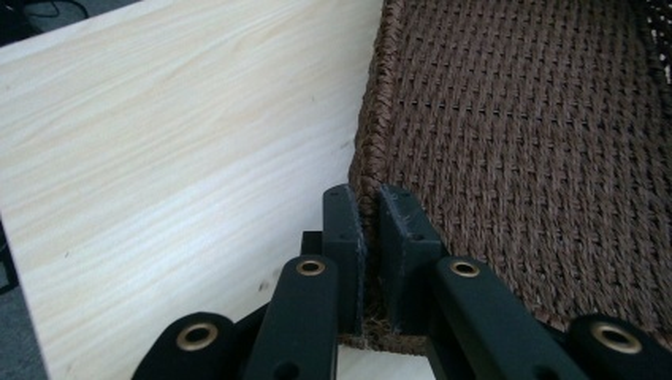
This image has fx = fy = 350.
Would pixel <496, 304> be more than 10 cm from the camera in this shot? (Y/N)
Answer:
N
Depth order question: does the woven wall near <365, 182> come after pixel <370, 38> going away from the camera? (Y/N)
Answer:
N
